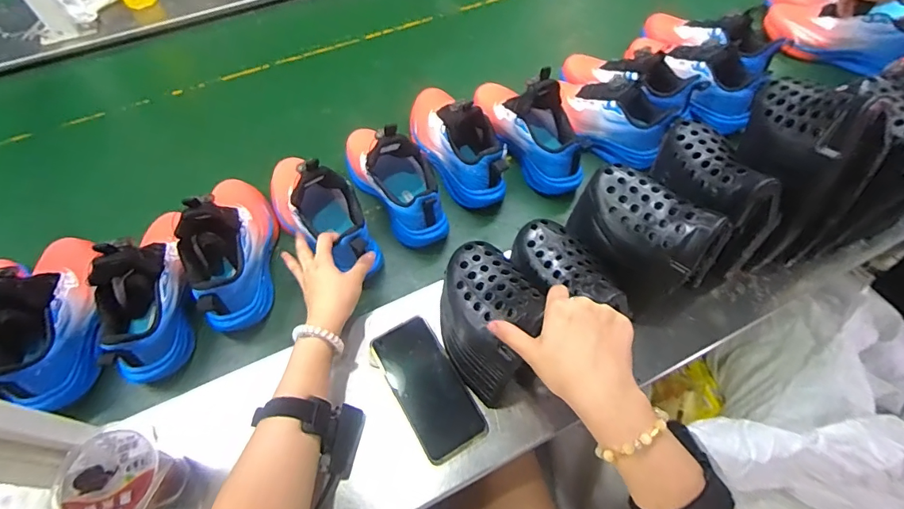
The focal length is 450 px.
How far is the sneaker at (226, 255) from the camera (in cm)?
58.6
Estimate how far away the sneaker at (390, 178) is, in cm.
64.2
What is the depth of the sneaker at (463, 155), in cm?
70.7
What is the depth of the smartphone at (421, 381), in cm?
52.4
